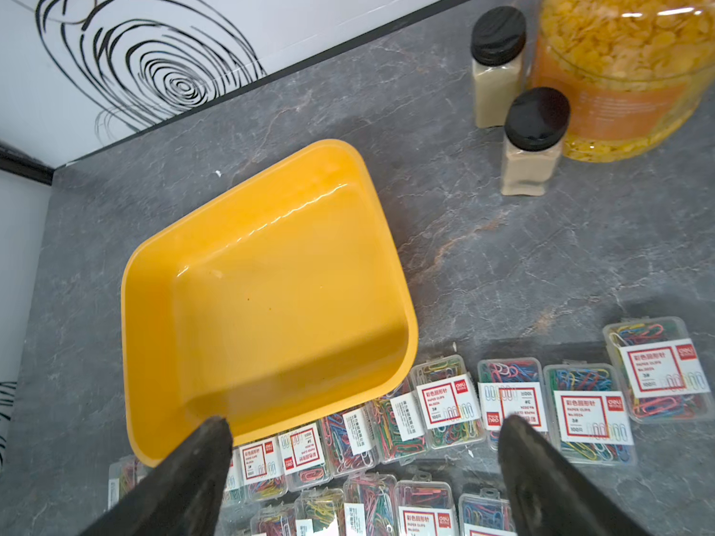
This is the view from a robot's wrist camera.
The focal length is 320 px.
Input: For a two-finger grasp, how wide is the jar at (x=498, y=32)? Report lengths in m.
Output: 0.042 m
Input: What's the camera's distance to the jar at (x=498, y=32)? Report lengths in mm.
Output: 257 mm
